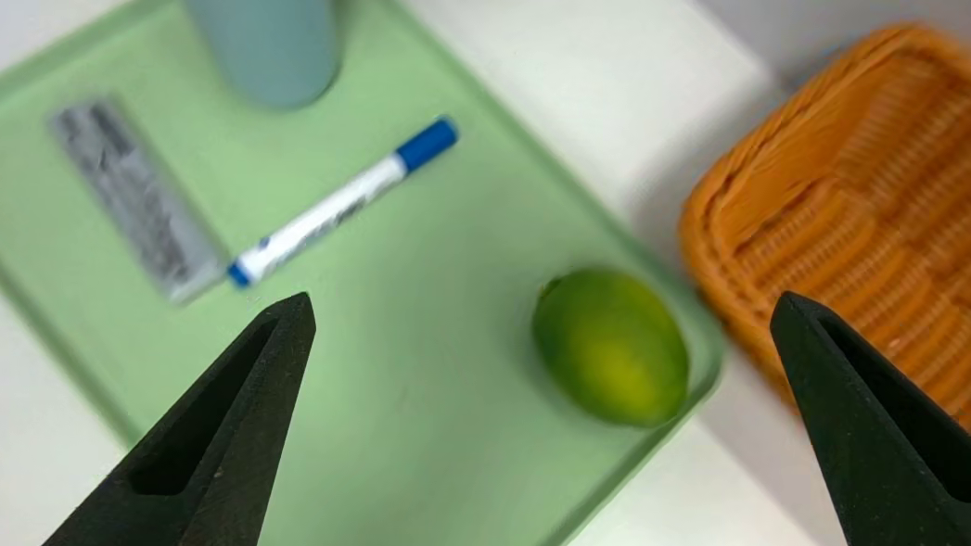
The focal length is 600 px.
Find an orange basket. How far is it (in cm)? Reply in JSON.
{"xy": [889, 202], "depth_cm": 35.2}
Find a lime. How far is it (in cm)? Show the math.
Location: (609, 344)
Edges: (574, 271), (651, 426)
Size in the image = √((651 − 574)² + (426 − 271)²) = 173 px
Real size ≈ 8.0 cm
Distance = focal length × real size ÷ size in the image = 600 × 8.0 ÷ 173 = 27.7 cm
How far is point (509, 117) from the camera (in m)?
0.351
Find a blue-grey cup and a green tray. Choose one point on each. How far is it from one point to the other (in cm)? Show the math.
Blue-grey cup: pixel (272, 35), depth ≈ 28.0 cm
Green tray: pixel (449, 471), depth ≈ 30.2 cm
Difference across the image ≈ 22.4 cm
Depth difference = 30.2 − 28.0 = 2.2 cm
Straight-line distance = √(difference across the image² + depth difference²) = √(22.4² + 2.2²) = 22.5 cm
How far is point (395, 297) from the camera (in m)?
0.321
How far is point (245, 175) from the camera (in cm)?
32.9
